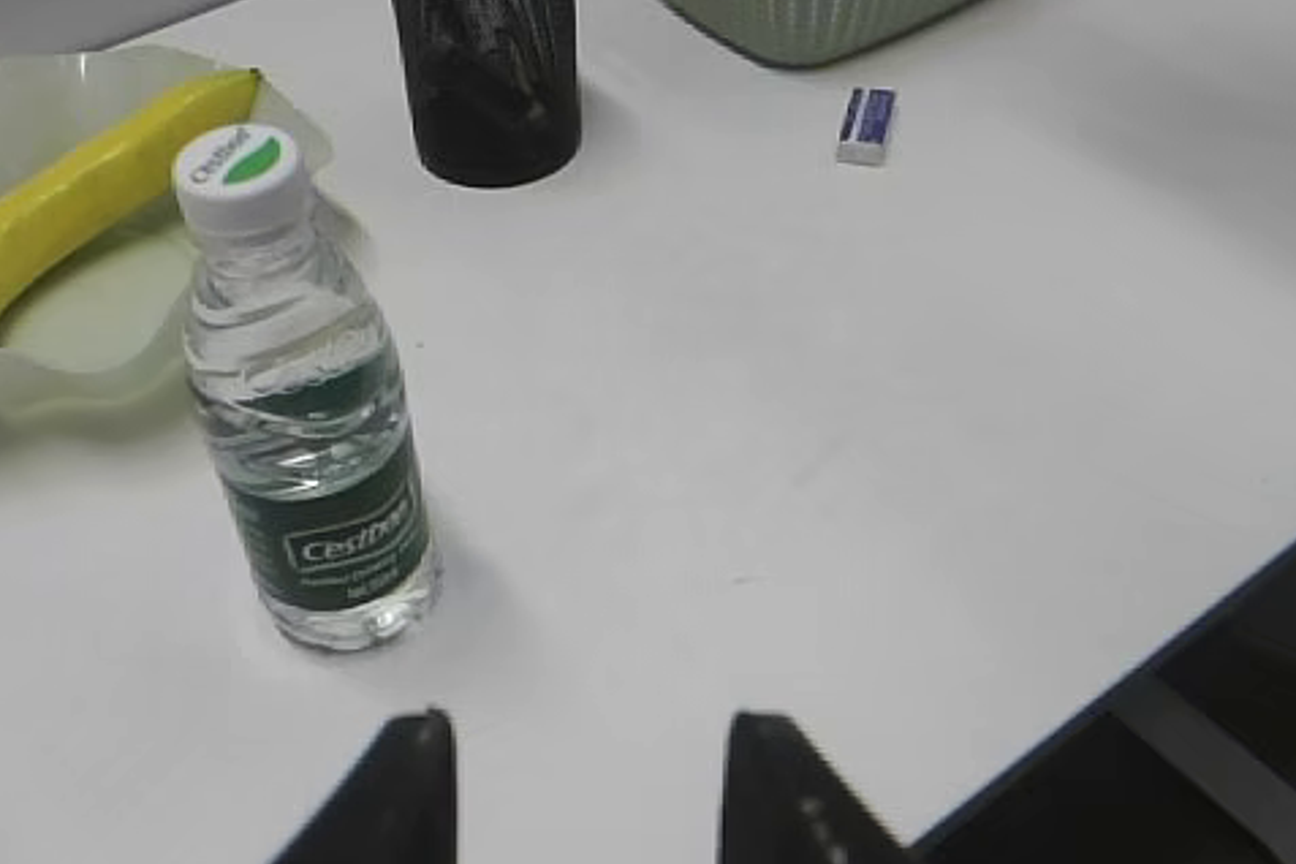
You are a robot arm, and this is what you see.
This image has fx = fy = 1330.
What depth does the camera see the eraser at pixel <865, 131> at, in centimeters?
Maybe 58.1 cm.
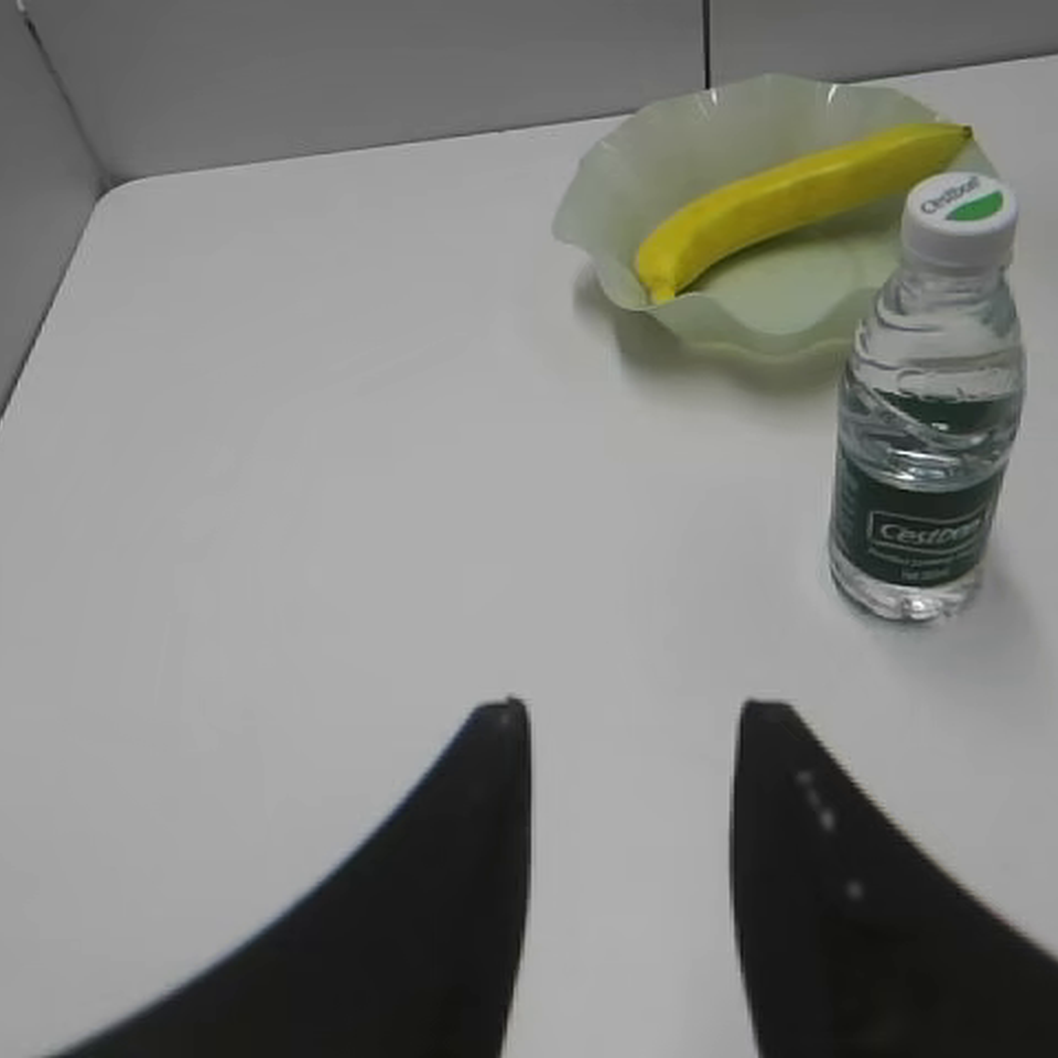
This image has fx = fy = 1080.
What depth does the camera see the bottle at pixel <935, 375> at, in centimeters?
Maybe 32.8 cm.
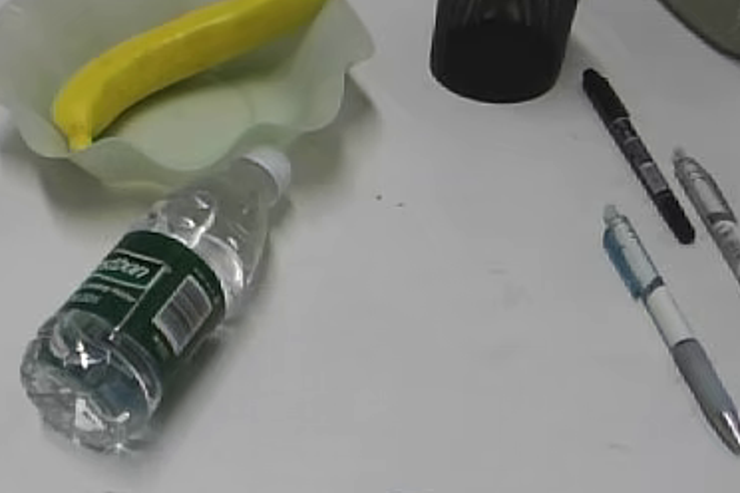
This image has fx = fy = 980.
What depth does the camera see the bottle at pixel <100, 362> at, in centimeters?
Maybe 37.9 cm.
